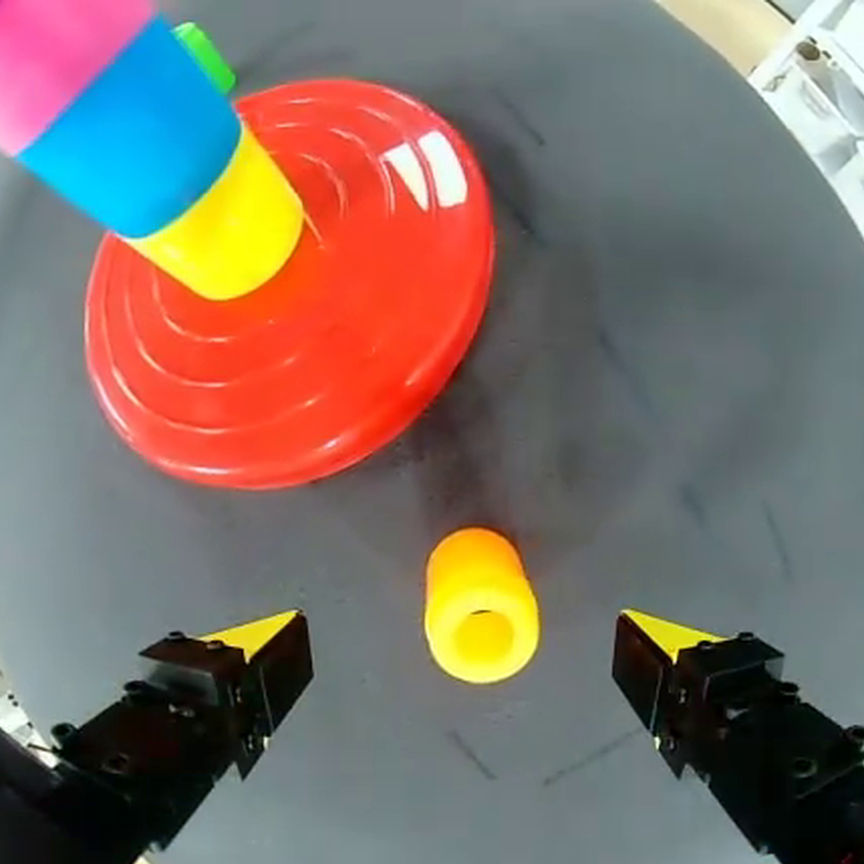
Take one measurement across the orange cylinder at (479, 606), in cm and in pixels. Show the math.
Physical size ≈ 2.6 cm
Edge pixels: (425, 606), (536, 606)
Size in pixels = 536 − 425 = 111 px
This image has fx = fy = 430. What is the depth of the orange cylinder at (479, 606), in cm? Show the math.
Depth = focal length × physical size / size in pixels = 430 × 2.6 / 111 = 10.1 cm
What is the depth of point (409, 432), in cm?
14.1
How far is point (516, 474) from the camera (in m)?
0.143
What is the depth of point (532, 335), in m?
0.141
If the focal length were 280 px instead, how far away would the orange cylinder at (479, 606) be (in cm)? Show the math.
Depth = focal length × physical size / size in pixels = 280 × 2.6 / 111 = 6.6 cm
